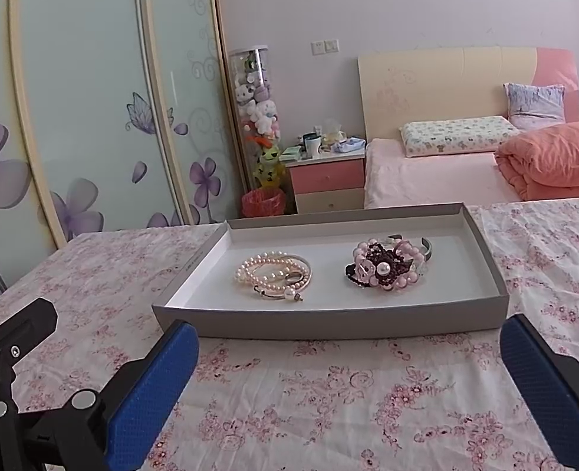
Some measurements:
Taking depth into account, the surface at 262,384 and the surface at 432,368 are thirteen centimetres apart.
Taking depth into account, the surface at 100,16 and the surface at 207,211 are one hundred twenty centimetres apart.
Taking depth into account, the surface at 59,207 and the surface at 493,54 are two hundred thirty-nine centimetres apart.
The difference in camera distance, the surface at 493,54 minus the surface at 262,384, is one hundred fifty-two centimetres.
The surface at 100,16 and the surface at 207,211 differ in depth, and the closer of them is the surface at 100,16.
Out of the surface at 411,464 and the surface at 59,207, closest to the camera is the surface at 411,464.
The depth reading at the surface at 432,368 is twenty-five centimetres.
